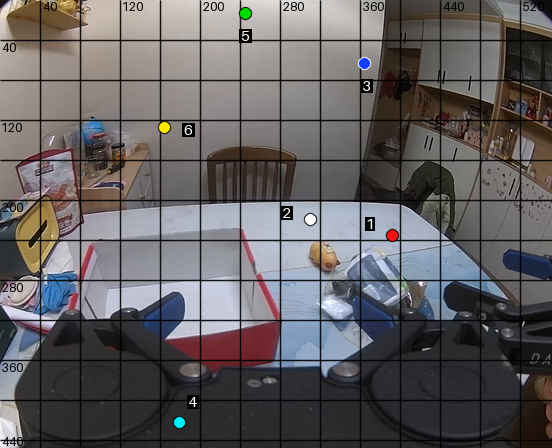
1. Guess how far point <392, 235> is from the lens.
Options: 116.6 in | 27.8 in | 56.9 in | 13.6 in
27.8 in
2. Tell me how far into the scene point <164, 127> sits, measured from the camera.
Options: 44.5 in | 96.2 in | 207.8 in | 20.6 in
44.5 in
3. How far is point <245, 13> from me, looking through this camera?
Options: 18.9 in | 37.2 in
37.2 in
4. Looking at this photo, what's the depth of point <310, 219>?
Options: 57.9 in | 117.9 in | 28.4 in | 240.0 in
28.4 in
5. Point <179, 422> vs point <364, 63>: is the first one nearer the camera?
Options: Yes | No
Yes
